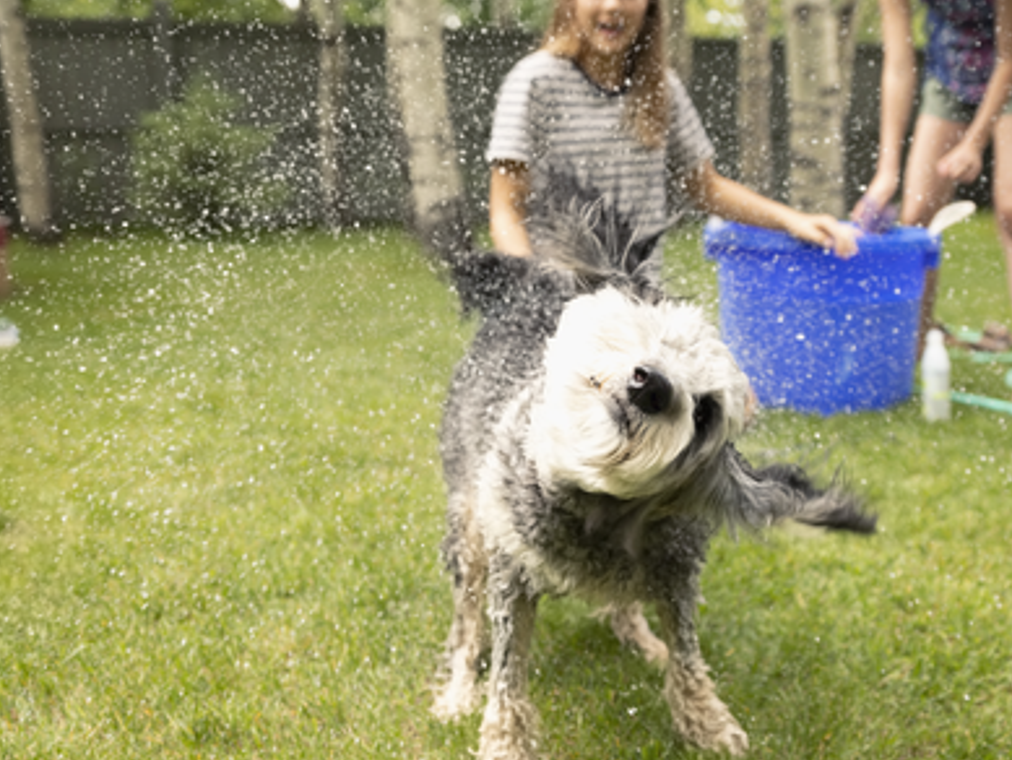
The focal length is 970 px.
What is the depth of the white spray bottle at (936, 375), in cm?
386.7
